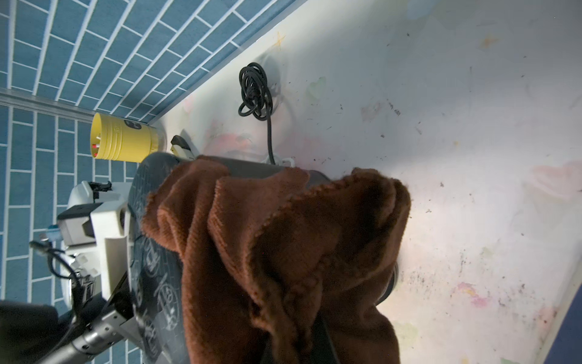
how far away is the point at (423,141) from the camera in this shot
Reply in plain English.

The point at (423,141) has a depth from the camera of 25.5 centimeters.

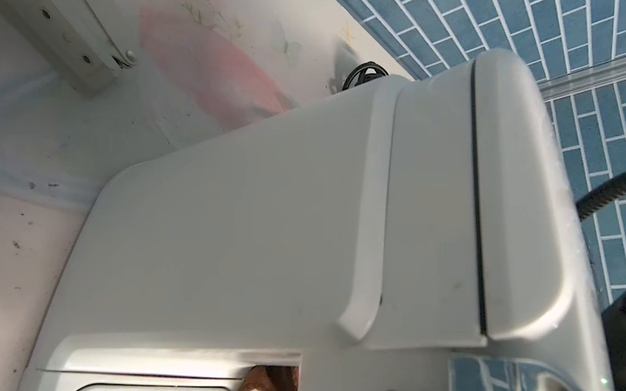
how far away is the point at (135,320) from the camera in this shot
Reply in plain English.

The point at (135,320) has a depth from the camera of 16.2 centimeters.

